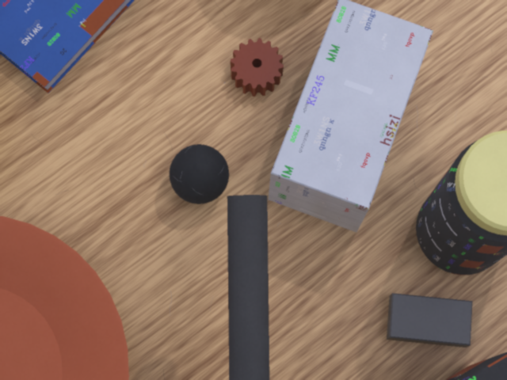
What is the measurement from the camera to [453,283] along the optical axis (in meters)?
0.703

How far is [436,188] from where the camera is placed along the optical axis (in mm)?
641

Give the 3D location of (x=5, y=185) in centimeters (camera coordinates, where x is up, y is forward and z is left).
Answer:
(0.3, 71.6, 16.9)

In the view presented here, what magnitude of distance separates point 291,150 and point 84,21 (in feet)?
0.612

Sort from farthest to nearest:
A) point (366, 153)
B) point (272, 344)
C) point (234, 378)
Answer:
point (272, 344) → point (366, 153) → point (234, 378)

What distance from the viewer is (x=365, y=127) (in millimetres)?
653

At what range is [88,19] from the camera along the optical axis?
0.731 meters

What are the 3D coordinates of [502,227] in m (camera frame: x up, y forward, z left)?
(-0.020, 0.568, -0.134)

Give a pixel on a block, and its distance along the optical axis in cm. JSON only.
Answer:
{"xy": [429, 320], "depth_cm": 68.2}

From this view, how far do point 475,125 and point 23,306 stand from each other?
33.0 centimetres

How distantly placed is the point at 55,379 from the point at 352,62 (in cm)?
27.8

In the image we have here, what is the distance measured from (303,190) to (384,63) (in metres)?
0.095

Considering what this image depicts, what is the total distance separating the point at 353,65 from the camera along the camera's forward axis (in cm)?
66.3

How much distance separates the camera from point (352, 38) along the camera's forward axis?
2.188 ft

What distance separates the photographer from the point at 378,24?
0.669m

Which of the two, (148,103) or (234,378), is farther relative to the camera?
(148,103)

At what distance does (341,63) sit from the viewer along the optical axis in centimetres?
66.3

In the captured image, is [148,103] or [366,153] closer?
[366,153]

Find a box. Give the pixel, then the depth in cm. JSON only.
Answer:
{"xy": [348, 115], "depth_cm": 65.5}
